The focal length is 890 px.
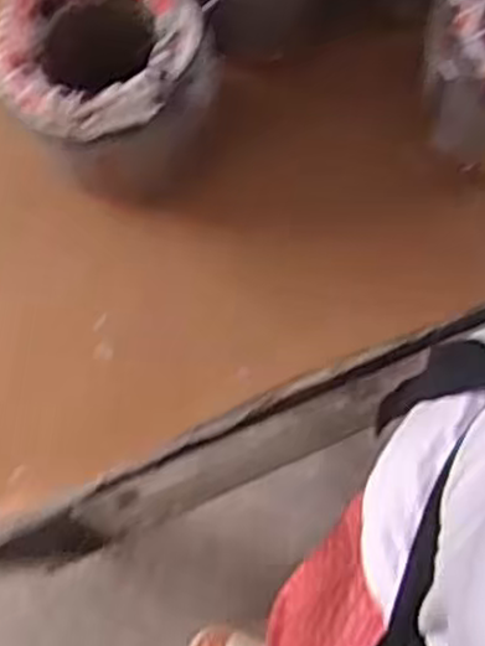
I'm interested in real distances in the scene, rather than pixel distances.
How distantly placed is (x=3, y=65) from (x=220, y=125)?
0.625 ft

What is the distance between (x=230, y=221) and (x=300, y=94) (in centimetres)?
12.1

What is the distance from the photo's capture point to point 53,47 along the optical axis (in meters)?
0.644

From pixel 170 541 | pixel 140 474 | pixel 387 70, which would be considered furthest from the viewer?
pixel 170 541

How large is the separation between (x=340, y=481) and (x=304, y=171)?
0.871m

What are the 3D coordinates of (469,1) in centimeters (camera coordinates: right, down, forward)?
(15.3, -21.5, 56.8)

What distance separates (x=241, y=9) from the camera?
25.43 inches

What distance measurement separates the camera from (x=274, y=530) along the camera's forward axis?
146.8cm

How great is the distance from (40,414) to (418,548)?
1.266ft

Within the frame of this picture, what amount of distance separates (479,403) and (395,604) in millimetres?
119

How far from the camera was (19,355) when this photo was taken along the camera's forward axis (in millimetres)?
770

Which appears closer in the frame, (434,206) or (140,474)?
(140,474)

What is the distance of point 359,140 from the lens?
72.2 centimetres

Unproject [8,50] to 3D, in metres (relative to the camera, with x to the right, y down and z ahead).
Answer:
(-0.157, -0.182, 0.582)

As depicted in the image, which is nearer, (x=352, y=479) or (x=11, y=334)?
(x=11, y=334)

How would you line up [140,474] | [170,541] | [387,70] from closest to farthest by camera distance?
[140,474]
[387,70]
[170,541]

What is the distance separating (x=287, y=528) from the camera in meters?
1.474

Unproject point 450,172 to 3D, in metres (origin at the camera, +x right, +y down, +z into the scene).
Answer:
(0.173, -0.125, 0.722)

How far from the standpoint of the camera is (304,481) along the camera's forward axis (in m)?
1.465

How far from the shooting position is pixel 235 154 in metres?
0.712

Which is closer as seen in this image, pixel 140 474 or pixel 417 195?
pixel 140 474

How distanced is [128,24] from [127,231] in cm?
16.1

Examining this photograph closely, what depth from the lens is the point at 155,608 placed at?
4.957 ft
